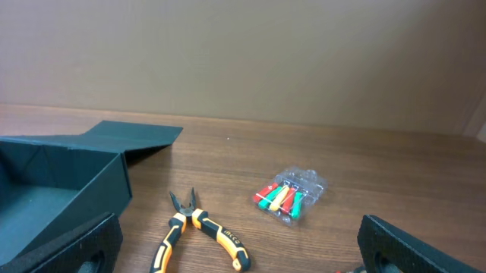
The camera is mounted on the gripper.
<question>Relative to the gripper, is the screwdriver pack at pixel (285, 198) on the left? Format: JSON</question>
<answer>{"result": false}</answer>
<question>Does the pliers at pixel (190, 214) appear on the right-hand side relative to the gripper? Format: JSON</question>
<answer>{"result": false}</answer>
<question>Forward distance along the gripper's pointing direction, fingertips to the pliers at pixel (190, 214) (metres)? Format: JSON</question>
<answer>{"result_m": 0.176}</answer>
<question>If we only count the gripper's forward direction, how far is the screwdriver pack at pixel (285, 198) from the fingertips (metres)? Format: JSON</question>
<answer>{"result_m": 0.214}</answer>
